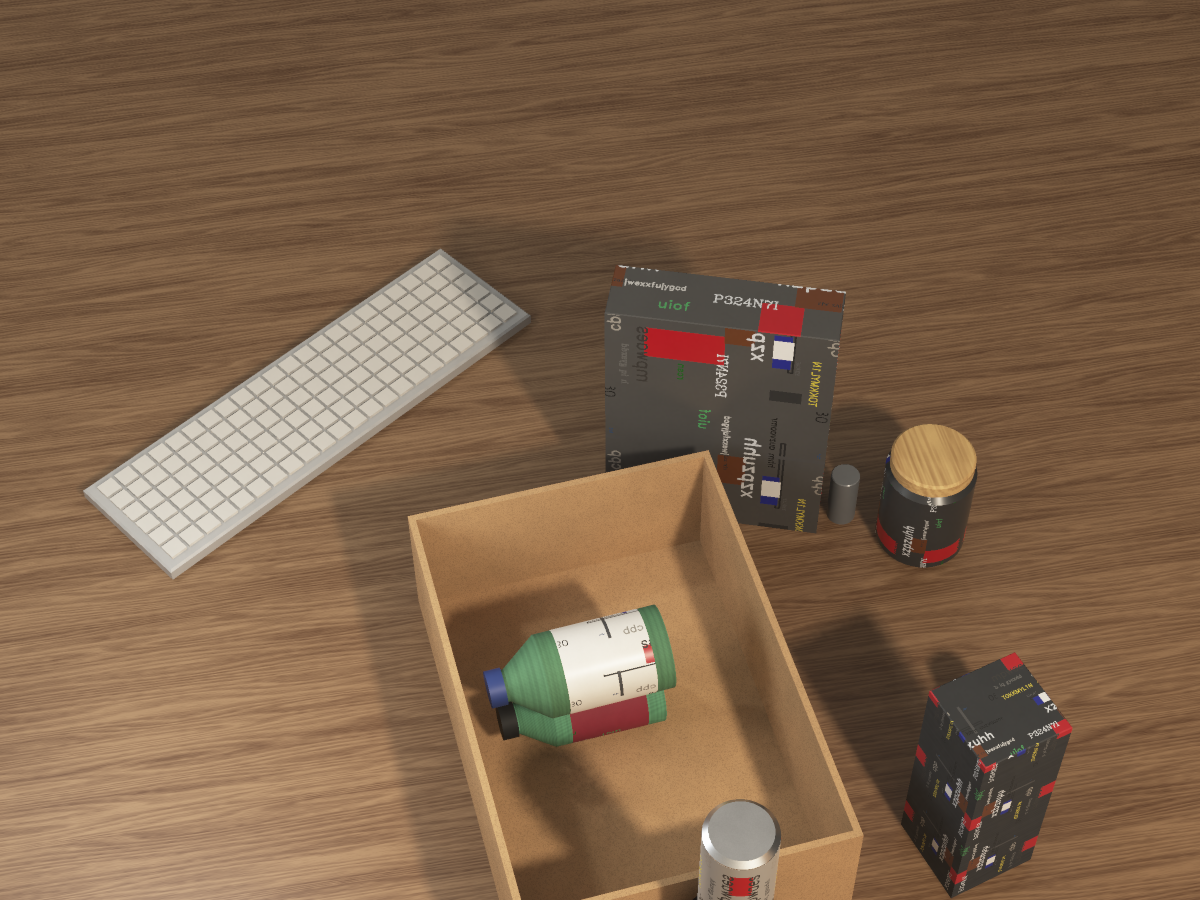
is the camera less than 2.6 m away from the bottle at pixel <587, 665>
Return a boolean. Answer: True
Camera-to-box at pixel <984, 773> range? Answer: ~1.46 m.
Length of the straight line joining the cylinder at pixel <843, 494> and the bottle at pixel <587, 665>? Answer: ~0.33 m.
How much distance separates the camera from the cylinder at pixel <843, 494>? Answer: ~1.81 m.
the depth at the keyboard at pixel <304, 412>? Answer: ~1.91 m.
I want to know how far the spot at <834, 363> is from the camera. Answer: ~1.66 m.
